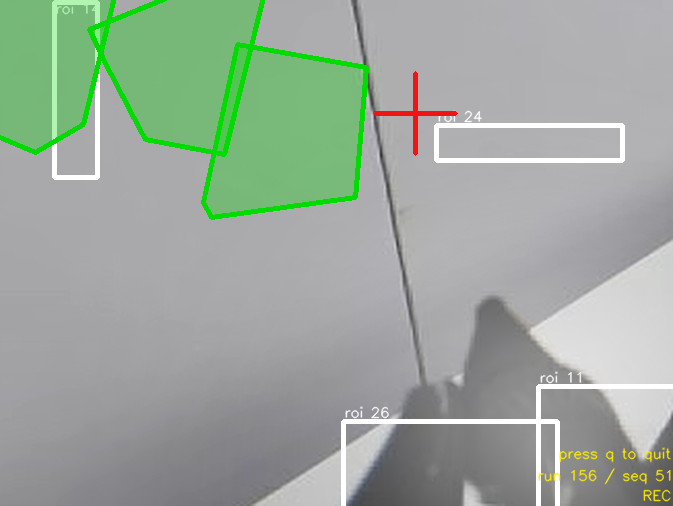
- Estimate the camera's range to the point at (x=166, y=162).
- 532mm.
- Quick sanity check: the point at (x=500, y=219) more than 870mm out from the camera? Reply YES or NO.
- NO.
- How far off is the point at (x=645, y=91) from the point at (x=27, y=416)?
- 459mm.
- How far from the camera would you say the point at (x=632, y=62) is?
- 697mm.
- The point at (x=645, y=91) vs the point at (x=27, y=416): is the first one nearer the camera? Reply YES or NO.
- NO.
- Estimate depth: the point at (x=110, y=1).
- 492mm.
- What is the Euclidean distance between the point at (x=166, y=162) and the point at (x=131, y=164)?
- 18mm.
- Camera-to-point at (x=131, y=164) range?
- 523mm.
